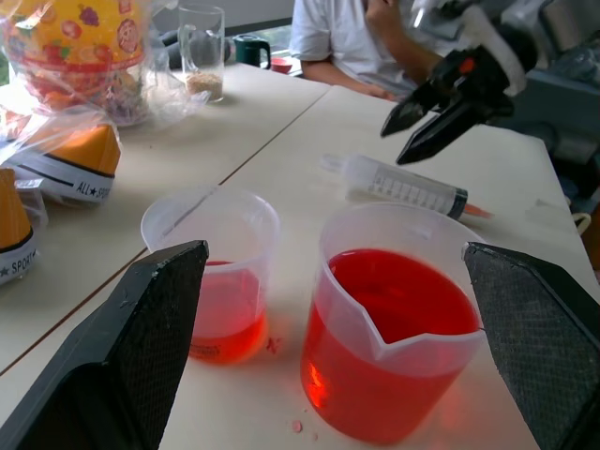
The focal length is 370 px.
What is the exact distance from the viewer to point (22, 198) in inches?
10.20

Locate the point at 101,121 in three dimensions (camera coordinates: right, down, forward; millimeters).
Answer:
(-163, -87, 304)

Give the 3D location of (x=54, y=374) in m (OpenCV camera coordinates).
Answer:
(-0.037, 0.022, 0.055)

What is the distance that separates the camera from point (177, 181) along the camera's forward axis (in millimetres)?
384

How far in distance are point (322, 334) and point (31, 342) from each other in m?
0.184

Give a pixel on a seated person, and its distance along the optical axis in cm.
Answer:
(361, 42), 96.6 cm

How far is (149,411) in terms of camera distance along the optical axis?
6.5cm

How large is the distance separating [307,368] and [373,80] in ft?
3.117

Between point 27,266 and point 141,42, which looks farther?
point 141,42

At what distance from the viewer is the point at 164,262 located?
7.6cm

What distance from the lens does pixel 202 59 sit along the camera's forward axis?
54.0 cm

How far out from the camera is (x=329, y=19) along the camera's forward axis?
3.173ft

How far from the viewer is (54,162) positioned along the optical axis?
28.5 cm

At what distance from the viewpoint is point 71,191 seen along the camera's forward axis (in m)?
0.294

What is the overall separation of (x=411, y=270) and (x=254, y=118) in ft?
1.270

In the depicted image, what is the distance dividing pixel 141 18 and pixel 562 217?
1.773ft

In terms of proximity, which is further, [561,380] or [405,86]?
[405,86]

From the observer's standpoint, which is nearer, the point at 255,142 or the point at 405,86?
the point at 255,142
